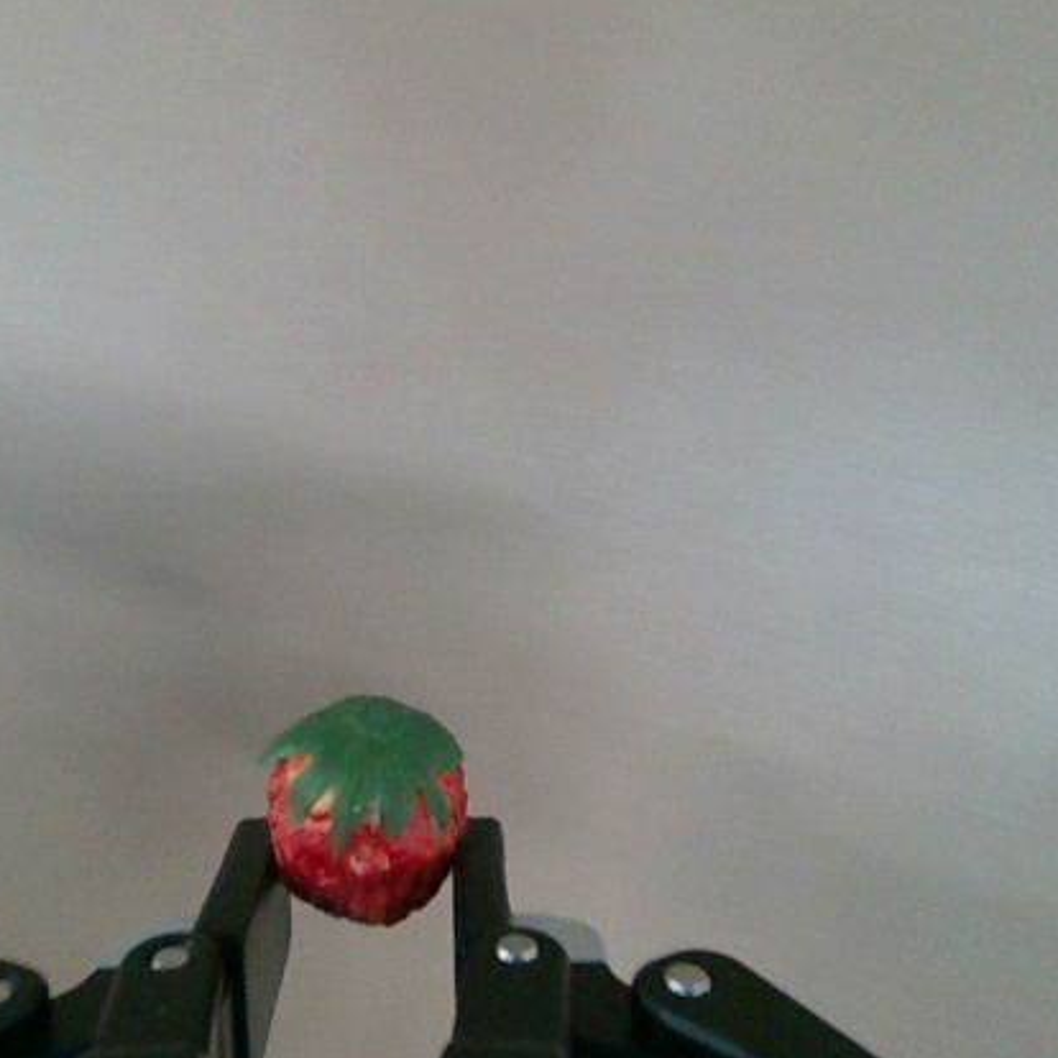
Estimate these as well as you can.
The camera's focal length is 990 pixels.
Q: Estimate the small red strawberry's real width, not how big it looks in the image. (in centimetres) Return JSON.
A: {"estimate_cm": 2.8}
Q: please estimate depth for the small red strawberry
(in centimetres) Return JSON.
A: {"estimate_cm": 13.5}
